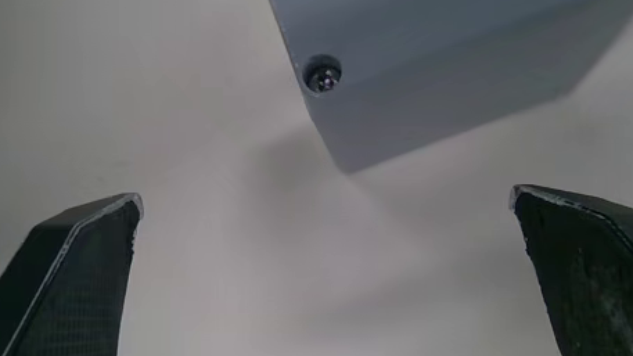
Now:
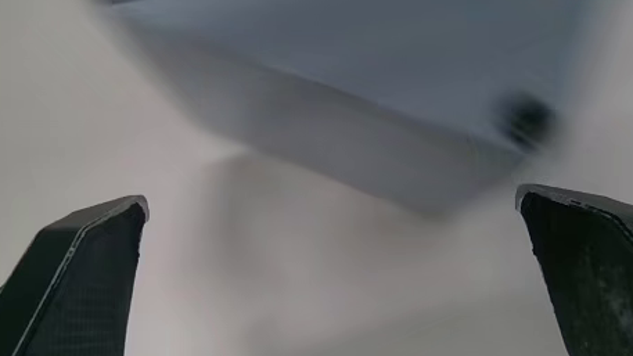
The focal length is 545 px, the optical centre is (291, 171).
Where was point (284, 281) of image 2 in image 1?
[359, 223]
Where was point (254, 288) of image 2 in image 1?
[334, 231]
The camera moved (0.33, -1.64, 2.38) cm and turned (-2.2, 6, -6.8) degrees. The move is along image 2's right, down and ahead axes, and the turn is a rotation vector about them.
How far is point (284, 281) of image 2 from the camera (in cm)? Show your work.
Match in image 1: (359, 223)
Lens distortion: small
Without the rotation = (359, 223) rotated by (2.2, -6, 6.8) degrees = (296, 206)
Shift in y = 206 − 281 = -75 px
Pixels from centre = 206 − 171 = 35 px
Depth = (focal length × move down − pixels from centre × move ahead) ÷ shift = (545 × (-1.64) − 35 × 2.38) ÷ (-75) = (-893.8 − 83.3) ÷ (-75) = -977.1 ÷ (-75) = 13.0 cm
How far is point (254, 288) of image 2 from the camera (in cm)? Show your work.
Match in image 1: (334, 231)
Lens distortion: small
Without the rotation = (334, 231) rotated by (2.2, -6, 6.8) degrees = (271, 211)
Shift in y = 211 − 288 = -77 px
Pixels from centre = 211 − 171 = 40 px
Depth = (focal length × move down − pixels from centre × move ahead) ÷ shift = (545 × (-1.64) − 40 × 2.38) ÷ (-77) = (-893.8 − 95.2) ÷ (-77) = -989 ÷ (-77) = 12.8 cm
